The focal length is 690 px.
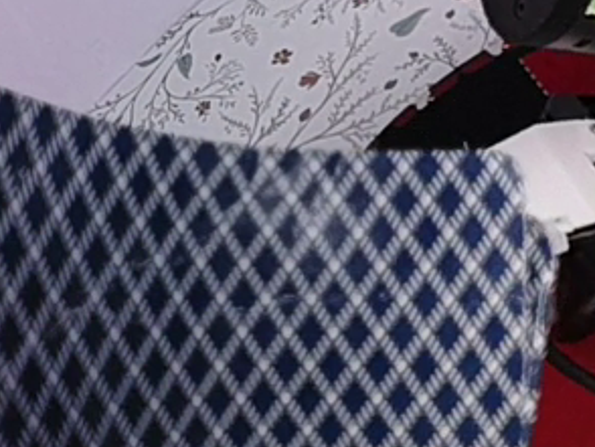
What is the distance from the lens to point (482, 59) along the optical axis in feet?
1.370

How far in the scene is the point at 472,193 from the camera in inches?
2.46

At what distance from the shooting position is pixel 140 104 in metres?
0.552

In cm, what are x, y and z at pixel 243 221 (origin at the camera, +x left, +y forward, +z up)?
(0.5, 5.8, 0.0)

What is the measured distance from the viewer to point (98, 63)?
0.566 m

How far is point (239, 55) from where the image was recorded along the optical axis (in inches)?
20.82

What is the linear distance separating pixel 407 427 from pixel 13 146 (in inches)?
1.59

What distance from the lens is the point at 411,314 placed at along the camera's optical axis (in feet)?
0.196

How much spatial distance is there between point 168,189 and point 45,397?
0.066 ft

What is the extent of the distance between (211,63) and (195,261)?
50.3cm

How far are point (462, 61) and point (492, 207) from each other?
389mm

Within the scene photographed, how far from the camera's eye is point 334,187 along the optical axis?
0.060 m

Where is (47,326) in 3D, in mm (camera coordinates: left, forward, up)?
(20, 52, -9)

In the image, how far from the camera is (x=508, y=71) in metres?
0.403

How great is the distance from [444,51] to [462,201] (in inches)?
15.75

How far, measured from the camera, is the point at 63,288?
0.173 ft

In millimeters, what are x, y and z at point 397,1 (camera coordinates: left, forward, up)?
(-74, 483, 162)
